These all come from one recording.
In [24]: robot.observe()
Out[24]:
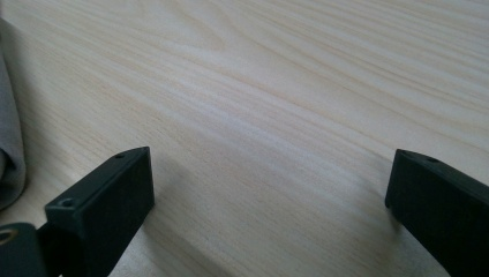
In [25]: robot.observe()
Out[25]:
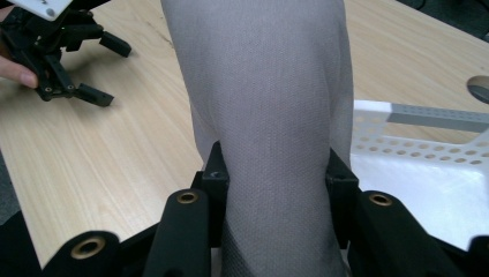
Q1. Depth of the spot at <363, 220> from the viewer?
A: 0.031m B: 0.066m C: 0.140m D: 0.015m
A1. B

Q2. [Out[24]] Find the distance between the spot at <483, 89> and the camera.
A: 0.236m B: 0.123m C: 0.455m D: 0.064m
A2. B

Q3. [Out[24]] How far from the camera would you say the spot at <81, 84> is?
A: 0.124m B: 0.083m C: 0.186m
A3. A

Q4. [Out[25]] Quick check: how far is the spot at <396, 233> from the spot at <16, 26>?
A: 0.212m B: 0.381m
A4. B

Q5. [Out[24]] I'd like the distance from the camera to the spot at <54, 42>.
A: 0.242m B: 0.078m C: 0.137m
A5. C

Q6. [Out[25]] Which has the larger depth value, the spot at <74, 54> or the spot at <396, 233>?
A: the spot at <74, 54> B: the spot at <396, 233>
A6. A

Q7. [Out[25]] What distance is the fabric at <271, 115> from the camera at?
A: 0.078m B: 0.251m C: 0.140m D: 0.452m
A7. A

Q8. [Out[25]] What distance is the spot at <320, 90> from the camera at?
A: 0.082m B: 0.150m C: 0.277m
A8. A

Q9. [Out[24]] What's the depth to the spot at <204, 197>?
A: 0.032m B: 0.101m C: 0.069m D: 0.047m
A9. B

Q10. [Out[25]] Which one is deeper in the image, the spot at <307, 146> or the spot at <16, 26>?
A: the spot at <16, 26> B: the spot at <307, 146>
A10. A

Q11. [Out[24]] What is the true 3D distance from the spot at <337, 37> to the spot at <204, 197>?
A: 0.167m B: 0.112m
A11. B

